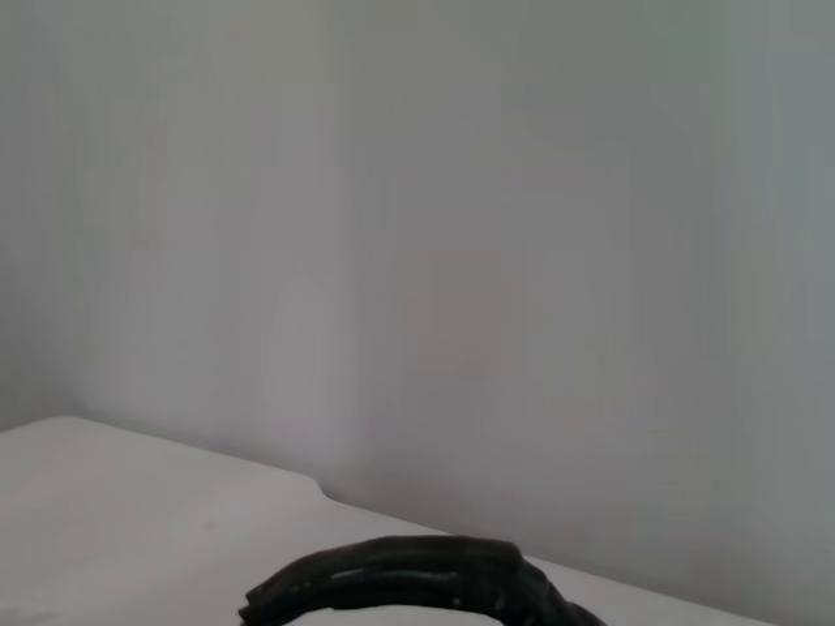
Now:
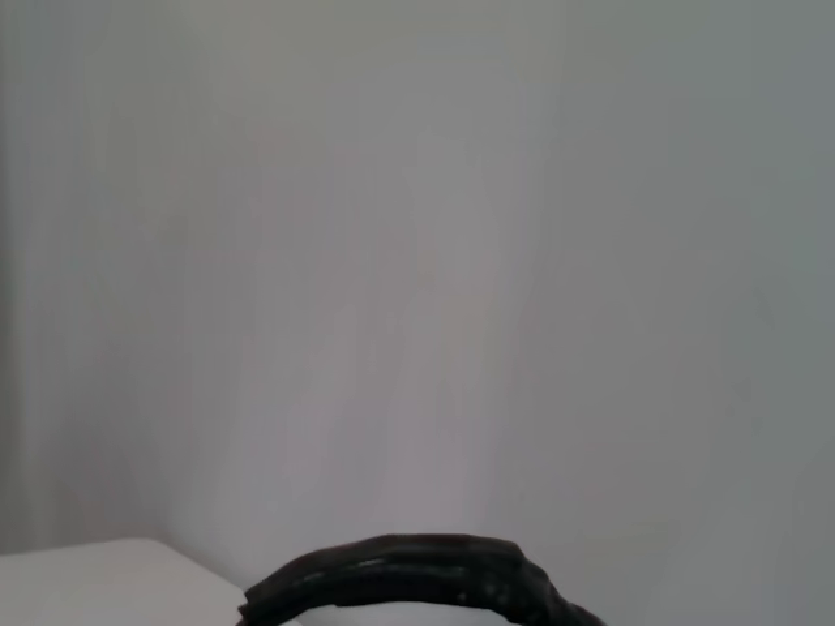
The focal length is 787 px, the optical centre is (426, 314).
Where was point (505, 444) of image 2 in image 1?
[359, 243]
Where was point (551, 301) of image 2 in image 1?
[373, 93]
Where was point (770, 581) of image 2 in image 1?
[596, 305]
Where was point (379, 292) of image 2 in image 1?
[212, 122]
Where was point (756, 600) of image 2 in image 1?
[588, 325]
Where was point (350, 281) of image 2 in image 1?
[181, 116]
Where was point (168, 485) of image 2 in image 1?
[63, 363]
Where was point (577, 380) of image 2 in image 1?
[410, 166]
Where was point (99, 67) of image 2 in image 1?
out of view
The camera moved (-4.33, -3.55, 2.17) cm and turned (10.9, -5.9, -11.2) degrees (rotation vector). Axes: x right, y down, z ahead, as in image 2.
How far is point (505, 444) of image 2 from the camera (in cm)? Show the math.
Same point in image 1: (359, 243)
Lens distortion: small
Corrected for the turn = (359, 243) rotated by (-10.9, 5.9, 11.2) degrees = (440, 389)
Shift in x = 440 - 505 = -65 px
Pixels from centre = 440 - 426 = 14 px
Depth = (focal length * move right - pixels from centre * move ahead) / shift = (787 * (-4.33) - 14 * 2.17) / (-65) = (-3407.71 - 30.38) / (-65) = -3438.09 / (-65) = 52.9 cm
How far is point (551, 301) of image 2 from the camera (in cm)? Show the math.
Same point in image 1: (373, 93)
Lens distortion: small
Corrected for the turn = (373, 93) rotated by (-10.9, 5.9, 11.2) degrees = (482, 249)
Shift in x = 482 - 551 = -69 px
Pixels from centre = 482 - 426 = 56 px
Depth = (focal length * move right - pixels from centre * move ahead) / shift = (787 * (-4.33) - 56 * 2.17) / (-69) = (-3407.71 - 121.52) / (-69) = -3529.23 / (-69) = 51.1 cm
